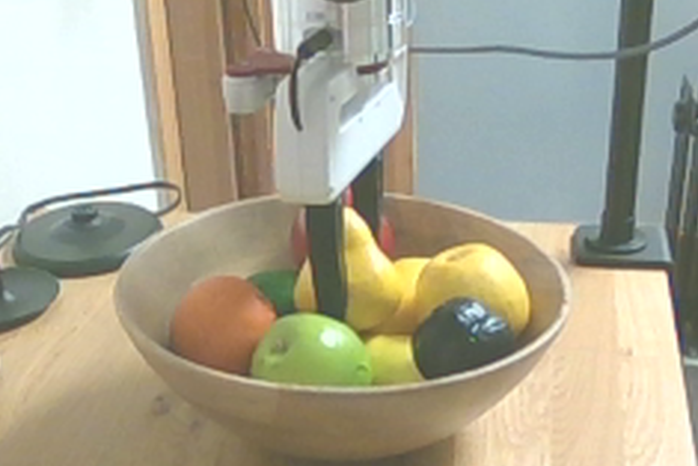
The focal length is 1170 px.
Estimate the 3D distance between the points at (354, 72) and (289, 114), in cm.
7.2
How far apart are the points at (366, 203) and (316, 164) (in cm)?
15.7
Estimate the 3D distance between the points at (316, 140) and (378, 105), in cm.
12.0
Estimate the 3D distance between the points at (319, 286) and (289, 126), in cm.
13.1
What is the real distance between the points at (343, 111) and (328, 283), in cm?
11.9
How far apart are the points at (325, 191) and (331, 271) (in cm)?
8.4
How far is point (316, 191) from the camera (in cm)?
70.9
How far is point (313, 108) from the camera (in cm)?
69.3
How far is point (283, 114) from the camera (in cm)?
69.9
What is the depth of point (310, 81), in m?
0.69
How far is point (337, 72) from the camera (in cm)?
70.8
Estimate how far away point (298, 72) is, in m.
0.68
